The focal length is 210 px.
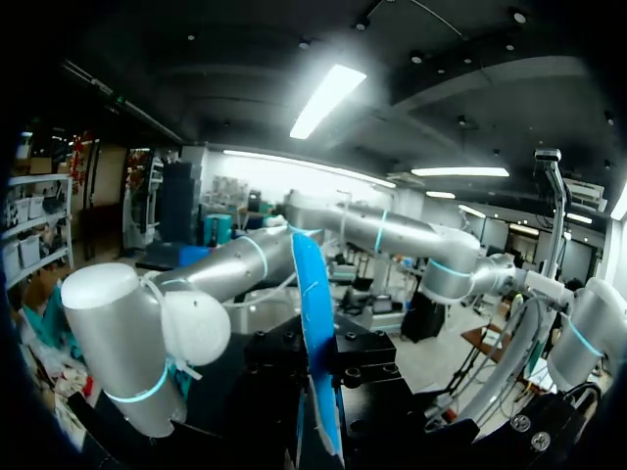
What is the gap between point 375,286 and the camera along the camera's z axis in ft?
7.438

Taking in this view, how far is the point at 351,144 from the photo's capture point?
5399mm

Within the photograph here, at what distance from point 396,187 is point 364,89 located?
4864 millimetres

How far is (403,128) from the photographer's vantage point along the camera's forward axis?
11.706ft

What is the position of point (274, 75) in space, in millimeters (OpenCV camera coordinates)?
(-643, -2234, 2045)

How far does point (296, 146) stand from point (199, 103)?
119.69 inches

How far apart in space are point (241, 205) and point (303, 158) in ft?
7.541

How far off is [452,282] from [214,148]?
255.90 inches

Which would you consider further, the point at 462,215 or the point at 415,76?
the point at 462,215

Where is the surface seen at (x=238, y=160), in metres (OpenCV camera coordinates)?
(-2.510, -2.463, 5.461)

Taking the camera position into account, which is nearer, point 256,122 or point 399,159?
point 256,122

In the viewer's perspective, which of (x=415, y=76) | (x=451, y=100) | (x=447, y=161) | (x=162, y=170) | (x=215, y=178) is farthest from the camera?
(x=215, y=178)

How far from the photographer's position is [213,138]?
4.689 m

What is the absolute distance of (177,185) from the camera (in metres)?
1.360

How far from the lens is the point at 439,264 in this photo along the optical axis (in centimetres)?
43.6

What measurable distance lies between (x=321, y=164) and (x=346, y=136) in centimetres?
186.2

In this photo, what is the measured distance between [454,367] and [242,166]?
6531mm

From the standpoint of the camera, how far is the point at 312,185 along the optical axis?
6.219m

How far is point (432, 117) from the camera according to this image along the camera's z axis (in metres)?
2.659

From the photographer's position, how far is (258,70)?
1.902 m

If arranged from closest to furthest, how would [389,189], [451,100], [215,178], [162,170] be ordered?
[451,100]
[162,170]
[215,178]
[389,189]

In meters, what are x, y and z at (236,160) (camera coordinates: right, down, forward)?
(-2.567, -2.461, 5.439)

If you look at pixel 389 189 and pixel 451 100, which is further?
pixel 389 189
